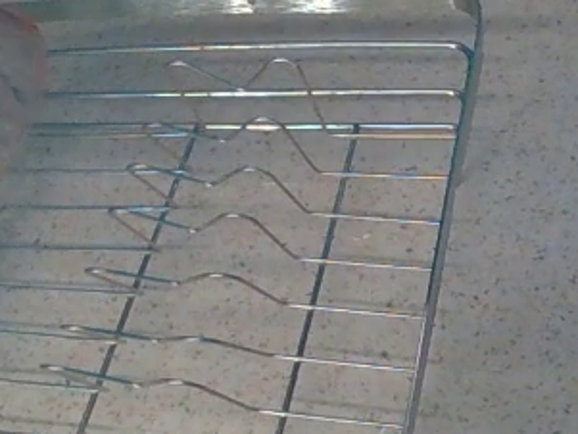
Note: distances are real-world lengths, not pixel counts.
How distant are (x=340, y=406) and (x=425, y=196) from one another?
14.1 cm

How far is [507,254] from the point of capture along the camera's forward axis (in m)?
0.414

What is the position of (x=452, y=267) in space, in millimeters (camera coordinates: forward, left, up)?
(419, -92, -29)

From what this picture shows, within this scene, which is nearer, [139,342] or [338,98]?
[139,342]

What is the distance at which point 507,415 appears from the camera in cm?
35.9

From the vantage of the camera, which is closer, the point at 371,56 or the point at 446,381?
the point at 446,381

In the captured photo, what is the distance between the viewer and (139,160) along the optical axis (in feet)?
1.777

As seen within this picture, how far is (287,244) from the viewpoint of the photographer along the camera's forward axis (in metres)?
0.461

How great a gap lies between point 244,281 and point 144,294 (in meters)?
0.065

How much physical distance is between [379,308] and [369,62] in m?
0.199

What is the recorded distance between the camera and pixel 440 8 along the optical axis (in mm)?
389

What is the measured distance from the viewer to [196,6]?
1.448ft

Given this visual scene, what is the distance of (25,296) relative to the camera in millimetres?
495

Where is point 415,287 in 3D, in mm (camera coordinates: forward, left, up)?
(418, -71, -39)

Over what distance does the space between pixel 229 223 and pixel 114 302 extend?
86mm

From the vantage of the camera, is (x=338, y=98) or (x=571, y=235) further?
(x=338, y=98)

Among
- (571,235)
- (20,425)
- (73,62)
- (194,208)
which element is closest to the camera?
(571,235)

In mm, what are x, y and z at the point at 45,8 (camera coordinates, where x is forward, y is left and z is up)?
(484, 146, 124)

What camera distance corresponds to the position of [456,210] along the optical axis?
0.442m

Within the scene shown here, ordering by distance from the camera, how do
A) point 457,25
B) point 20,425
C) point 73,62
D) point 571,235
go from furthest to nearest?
1. point 73,62
2. point 457,25
3. point 20,425
4. point 571,235

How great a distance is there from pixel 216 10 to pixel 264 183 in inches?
4.36

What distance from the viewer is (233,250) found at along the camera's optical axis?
0.471m

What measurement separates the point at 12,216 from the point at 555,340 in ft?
1.235
